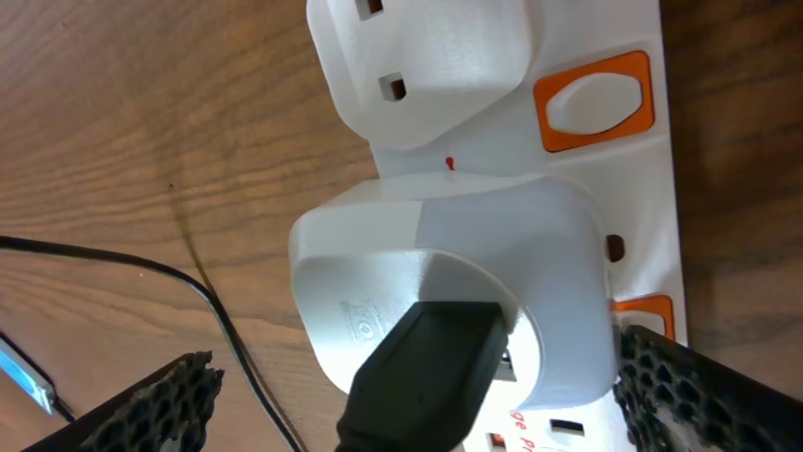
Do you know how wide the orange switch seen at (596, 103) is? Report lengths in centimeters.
around 1.5 cm
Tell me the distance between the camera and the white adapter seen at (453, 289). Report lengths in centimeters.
around 6.9 cm
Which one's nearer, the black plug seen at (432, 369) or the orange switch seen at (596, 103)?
the black plug
